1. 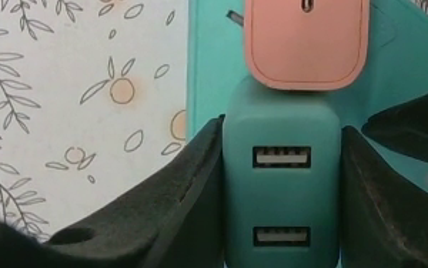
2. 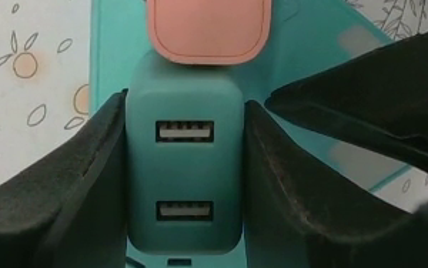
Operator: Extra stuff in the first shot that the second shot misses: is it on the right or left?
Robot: left
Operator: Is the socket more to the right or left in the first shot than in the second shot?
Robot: right
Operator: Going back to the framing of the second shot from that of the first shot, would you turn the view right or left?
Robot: right
